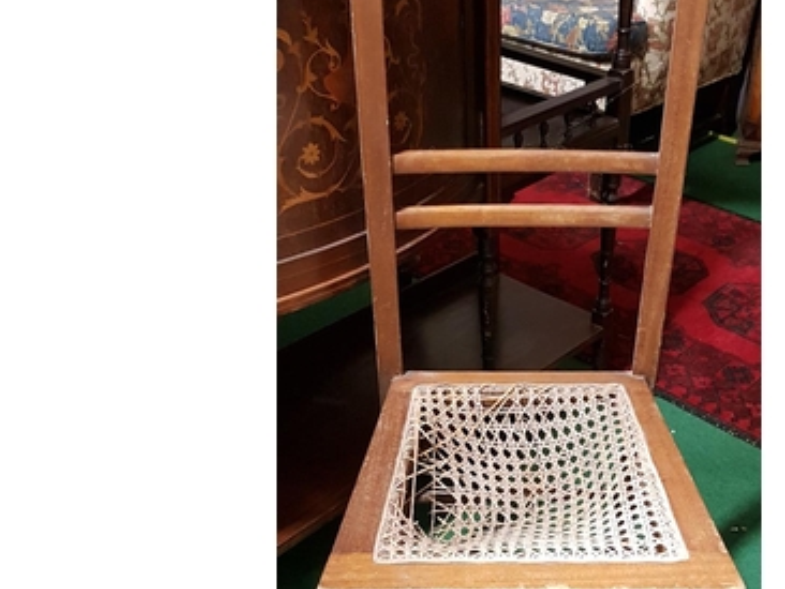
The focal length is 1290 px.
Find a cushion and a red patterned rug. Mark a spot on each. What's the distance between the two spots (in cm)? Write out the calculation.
Cushion: pixel (565, 7), depth: about 345.5 cm
Red patterned rug: pixel (693, 298), depth: about 337.6 cm
Offset in the image plane: about 85.2 cm
Depth offset = 345.5 - 337.6 = 7.9 cm
Straight-line distance = sqrt(offset in the image plane^2 + depth offset^2) = sqrt(85.2^2 + 7.9^2) = 85.6 cm
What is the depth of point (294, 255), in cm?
213.3
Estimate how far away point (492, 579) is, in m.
1.843
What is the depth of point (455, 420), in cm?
213.2
